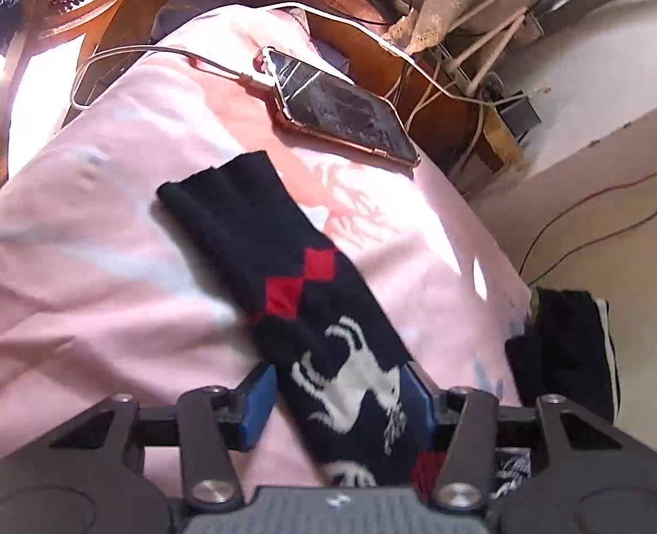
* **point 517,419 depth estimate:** 8 cm
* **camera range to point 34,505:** 4 cm
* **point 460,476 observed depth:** 6 cm
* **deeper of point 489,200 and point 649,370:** point 489,200
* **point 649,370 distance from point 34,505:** 55 cm
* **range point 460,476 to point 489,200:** 63 cm
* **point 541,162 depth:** 58 cm
